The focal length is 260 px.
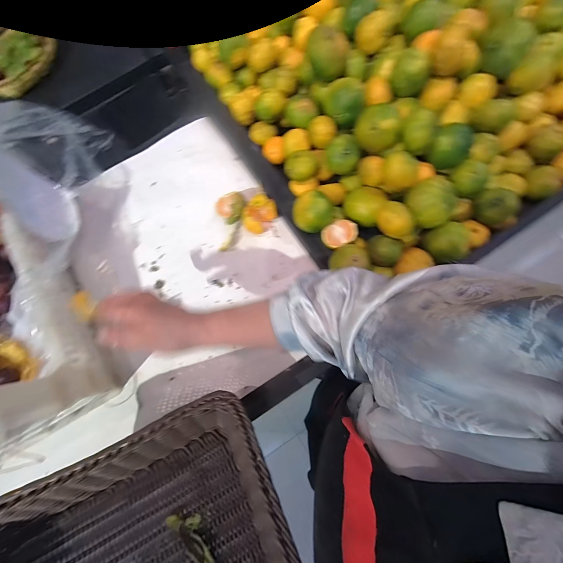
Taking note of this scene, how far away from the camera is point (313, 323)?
294 millimetres

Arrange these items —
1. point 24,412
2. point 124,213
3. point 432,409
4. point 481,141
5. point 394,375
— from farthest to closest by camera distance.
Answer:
point 124,213 > point 481,141 > point 24,412 > point 394,375 > point 432,409

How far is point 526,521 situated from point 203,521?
392 millimetres

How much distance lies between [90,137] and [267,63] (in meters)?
0.449

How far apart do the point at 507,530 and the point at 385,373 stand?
8.4 centimetres

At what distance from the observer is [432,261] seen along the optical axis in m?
0.442

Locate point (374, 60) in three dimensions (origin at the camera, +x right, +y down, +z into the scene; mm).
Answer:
(181, -427, 499)

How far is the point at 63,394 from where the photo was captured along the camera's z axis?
14.77 inches

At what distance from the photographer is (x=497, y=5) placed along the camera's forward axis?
478mm

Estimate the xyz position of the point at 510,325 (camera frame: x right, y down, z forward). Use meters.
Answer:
(0.107, 0.021, 0.120)

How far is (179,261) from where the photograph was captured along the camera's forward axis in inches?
21.42

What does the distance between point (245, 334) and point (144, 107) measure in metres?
0.717

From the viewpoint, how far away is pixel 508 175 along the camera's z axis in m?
0.503

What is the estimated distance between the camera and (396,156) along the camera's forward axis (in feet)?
1.324

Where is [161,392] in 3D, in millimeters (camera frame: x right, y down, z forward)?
(-227, 209, 487)

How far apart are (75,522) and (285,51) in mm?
892

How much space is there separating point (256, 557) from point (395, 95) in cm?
75.5

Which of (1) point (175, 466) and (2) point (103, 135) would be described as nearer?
(1) point (175, 466)

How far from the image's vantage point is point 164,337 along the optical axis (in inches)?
11.59

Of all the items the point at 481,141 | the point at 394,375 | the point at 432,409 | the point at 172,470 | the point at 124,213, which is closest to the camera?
the point at 432,409

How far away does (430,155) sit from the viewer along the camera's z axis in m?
0.459

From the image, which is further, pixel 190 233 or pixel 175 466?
pixel 190 233

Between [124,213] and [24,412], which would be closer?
[24,412]
